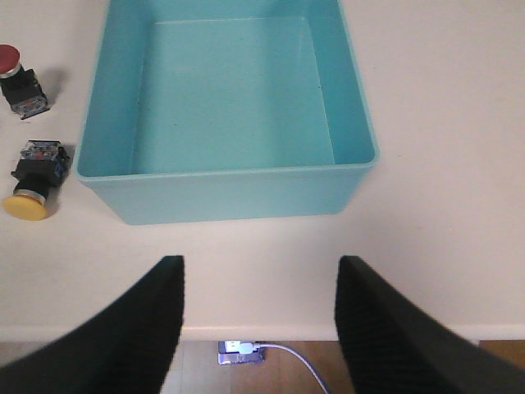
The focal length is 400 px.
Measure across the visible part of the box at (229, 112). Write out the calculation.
Actual size ≈ 23.5 cm
Edges: (88, 112), (367, 112)
Apparent size = 367 - 88 = 279 px
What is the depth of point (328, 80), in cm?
44.5
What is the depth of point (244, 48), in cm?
51.5
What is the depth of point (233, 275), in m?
0.378
